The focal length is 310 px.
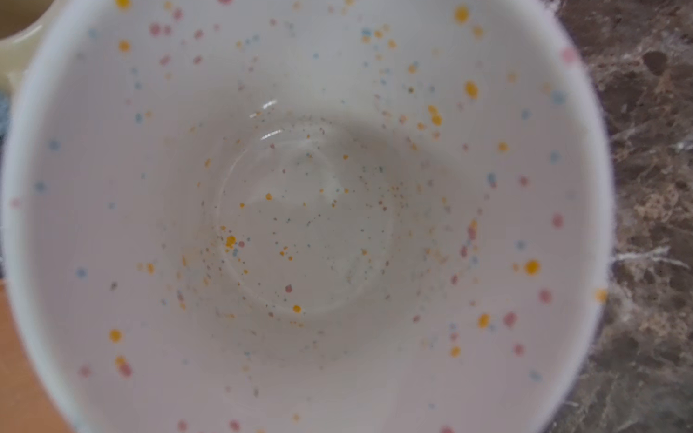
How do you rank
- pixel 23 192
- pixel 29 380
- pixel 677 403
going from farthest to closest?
pixel 677 403 → pixel 29 380 → pixel 23 192

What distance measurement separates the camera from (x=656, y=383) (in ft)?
0.781

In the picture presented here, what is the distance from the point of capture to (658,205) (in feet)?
0.797

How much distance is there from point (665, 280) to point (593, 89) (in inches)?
5.18

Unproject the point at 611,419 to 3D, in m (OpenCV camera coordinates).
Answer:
(0.177, 0.129, 0.234)

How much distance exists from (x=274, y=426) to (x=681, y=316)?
29.9 cm

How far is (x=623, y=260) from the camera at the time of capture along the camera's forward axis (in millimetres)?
239

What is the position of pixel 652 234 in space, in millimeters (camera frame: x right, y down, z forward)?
(207, 12, 242)

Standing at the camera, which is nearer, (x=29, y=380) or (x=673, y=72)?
(x=29, y=380)

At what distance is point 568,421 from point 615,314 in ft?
0.246

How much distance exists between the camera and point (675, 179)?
0.803 ft

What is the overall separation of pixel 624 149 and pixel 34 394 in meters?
0.437

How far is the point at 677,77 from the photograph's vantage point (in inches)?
9.76

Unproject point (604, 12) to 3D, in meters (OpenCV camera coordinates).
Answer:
(0.177, -0.133, 0.244)

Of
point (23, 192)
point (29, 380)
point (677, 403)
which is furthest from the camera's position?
point (677, 403)

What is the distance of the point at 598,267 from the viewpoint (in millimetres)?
52

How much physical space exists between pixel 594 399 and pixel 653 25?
0.245 metres

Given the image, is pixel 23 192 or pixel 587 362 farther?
pixel 587 362

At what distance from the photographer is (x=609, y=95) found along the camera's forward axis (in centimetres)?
24.2

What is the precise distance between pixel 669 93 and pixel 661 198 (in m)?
0.069

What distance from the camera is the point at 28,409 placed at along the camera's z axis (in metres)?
0.188

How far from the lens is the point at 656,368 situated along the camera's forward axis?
0.238 metres

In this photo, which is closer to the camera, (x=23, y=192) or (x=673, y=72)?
(x=23, y=192)
